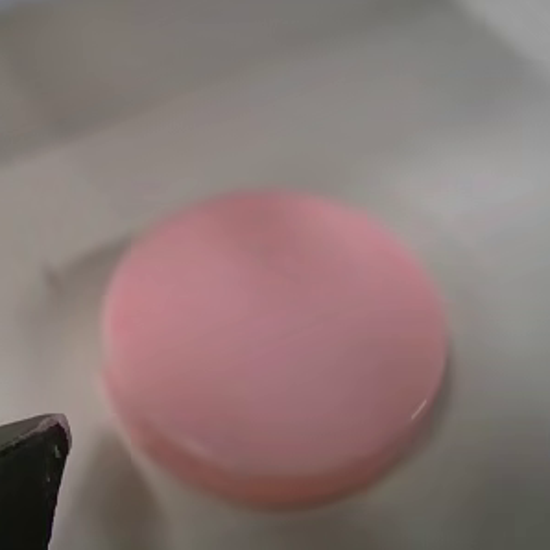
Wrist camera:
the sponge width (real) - 0.05 m
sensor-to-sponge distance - 0.11 m
